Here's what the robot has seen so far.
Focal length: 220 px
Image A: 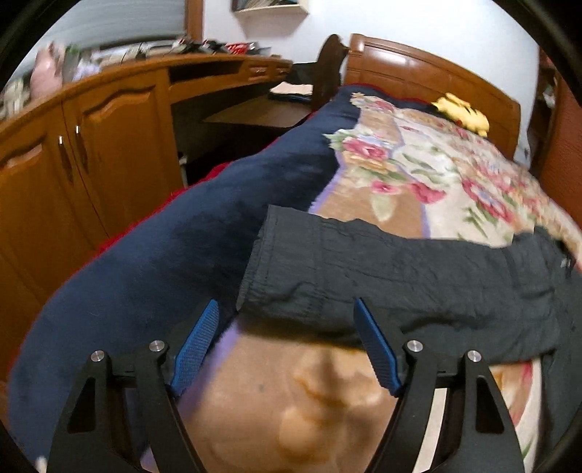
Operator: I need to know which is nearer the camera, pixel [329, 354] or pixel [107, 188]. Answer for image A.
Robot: Pixel [329, 354].
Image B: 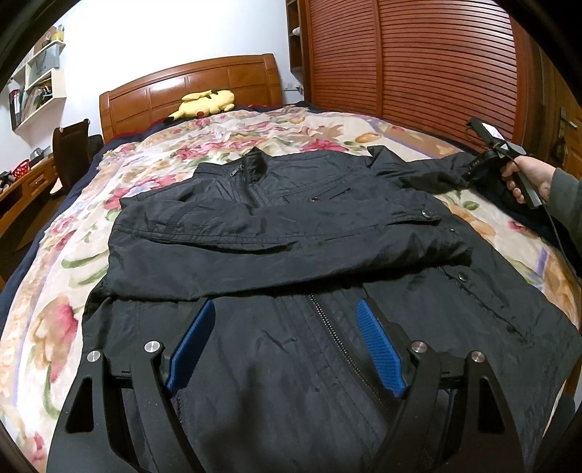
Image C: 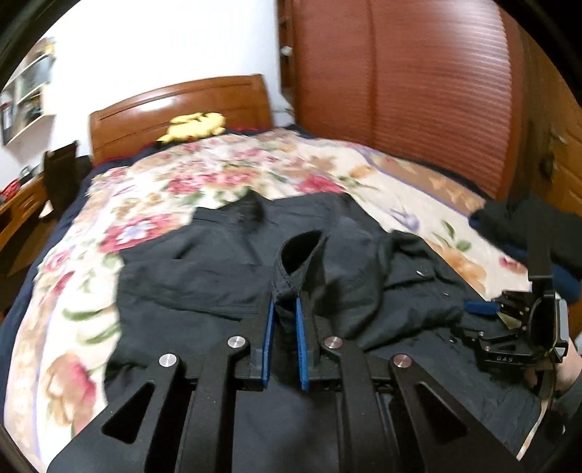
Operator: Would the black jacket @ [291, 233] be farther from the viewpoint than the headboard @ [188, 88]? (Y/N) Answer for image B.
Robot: N.
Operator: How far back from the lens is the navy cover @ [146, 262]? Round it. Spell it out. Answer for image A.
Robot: Fifteen centimetres.
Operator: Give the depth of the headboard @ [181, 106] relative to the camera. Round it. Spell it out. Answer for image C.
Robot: One hundred twenty-four centimetres.
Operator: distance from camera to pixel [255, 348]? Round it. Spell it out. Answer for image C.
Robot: Eight centimetres.
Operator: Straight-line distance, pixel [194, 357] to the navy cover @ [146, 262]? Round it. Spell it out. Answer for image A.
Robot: Twelve centimetres.
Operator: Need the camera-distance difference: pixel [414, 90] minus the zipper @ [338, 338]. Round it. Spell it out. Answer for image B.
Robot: Forty-seven centimetres.
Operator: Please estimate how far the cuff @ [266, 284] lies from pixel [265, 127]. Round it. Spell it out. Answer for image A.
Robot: Seventy-two centimetres.
